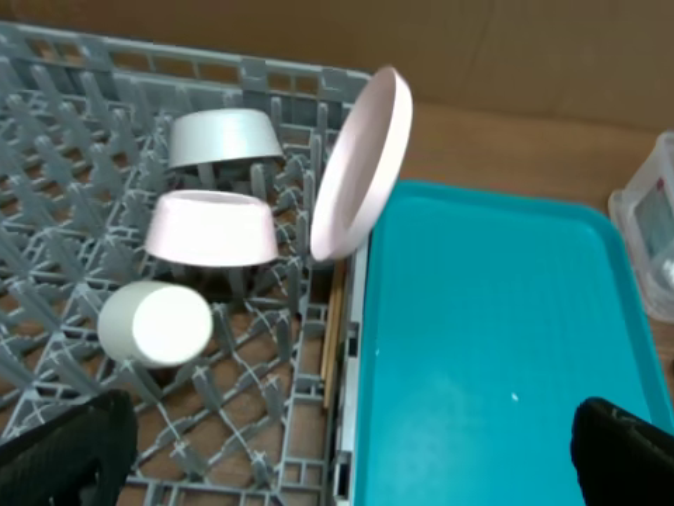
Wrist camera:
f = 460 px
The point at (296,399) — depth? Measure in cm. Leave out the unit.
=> 40
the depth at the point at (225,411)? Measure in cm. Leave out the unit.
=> 40
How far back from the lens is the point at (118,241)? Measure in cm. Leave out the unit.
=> 40
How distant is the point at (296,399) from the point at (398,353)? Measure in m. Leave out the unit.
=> 0.11
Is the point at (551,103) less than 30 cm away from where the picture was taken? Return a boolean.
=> false
